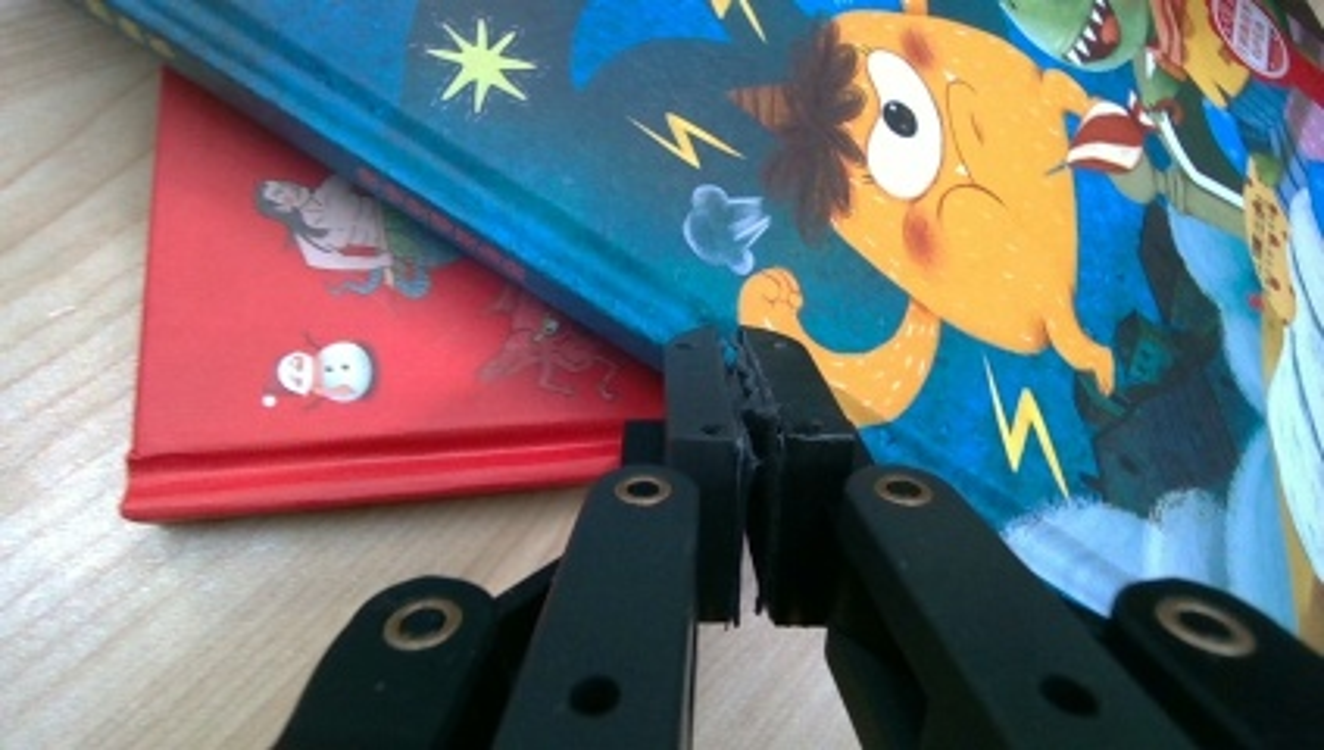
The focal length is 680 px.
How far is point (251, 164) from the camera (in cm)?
11.2
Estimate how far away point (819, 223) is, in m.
0.134
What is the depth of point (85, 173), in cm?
11.3
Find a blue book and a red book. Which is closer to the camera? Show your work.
Blue book: at (975, 189), depth ≈ 15.8 cm
Red book: at (360, 379), depth ≈ 10.8 cm
Compare the depths: 10.8 < 15.8
Closer to the camera: red book
